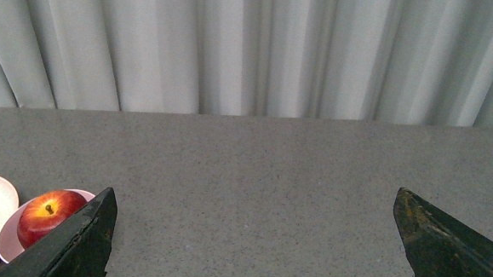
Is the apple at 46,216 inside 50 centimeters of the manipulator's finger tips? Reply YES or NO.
YES
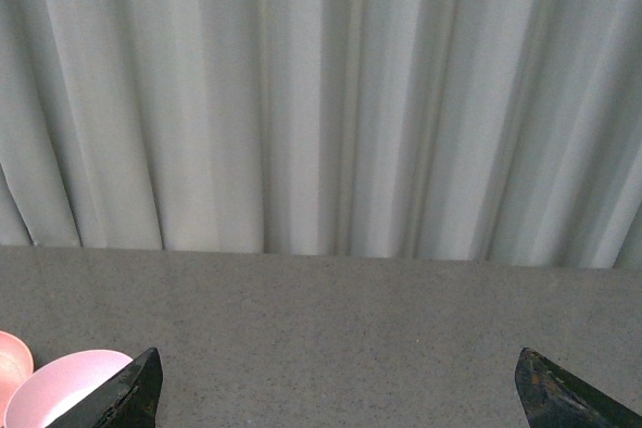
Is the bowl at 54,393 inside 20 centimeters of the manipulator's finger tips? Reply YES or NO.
NO
